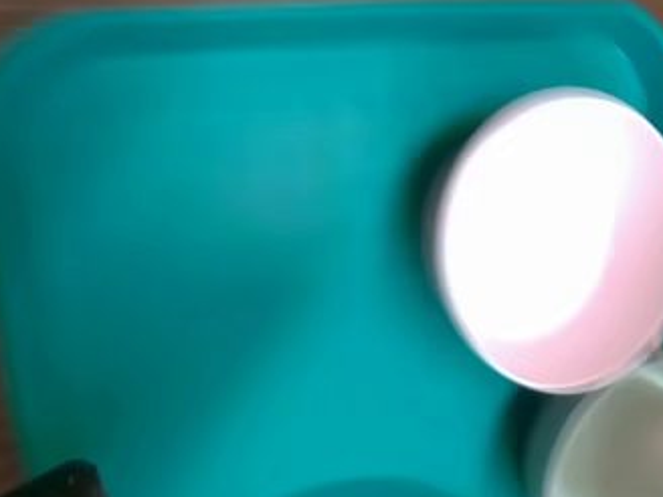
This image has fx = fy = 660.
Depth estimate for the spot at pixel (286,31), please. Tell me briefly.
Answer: Around 26.0 cm.
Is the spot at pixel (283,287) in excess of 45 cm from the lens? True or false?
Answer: false
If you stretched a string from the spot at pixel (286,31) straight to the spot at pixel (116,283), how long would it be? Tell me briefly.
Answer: About 11.6 cm apart.
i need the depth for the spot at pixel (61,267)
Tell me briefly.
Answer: It's roughly 25.4 cm from the lens.
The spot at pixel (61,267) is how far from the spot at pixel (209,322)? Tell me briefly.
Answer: approx 5.6 cm
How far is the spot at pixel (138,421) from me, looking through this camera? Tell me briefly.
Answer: Roughly 26.6 cm from the viewpoint.
